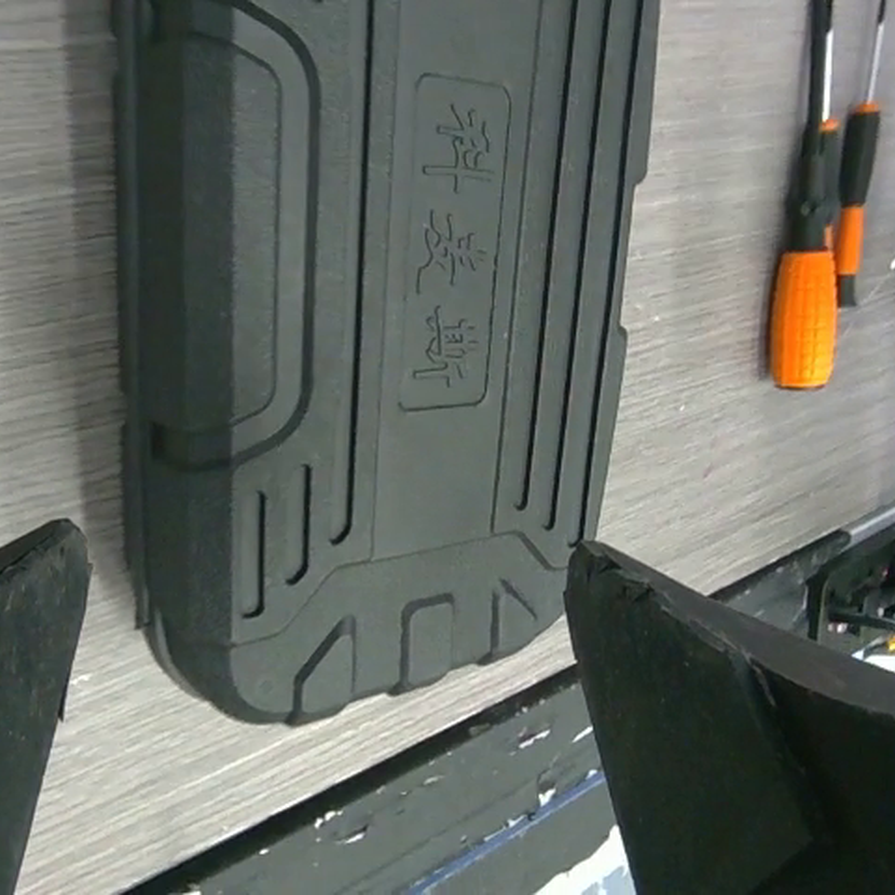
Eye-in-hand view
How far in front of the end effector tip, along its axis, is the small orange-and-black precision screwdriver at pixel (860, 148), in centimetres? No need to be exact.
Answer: 27 cm
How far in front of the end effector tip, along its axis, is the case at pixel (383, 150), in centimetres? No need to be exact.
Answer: 9 cm
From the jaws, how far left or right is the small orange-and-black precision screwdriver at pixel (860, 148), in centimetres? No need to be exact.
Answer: right: 25 cm
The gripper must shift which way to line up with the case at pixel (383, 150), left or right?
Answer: right
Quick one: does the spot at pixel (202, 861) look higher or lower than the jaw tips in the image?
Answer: lower
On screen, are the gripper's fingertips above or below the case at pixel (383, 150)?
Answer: below
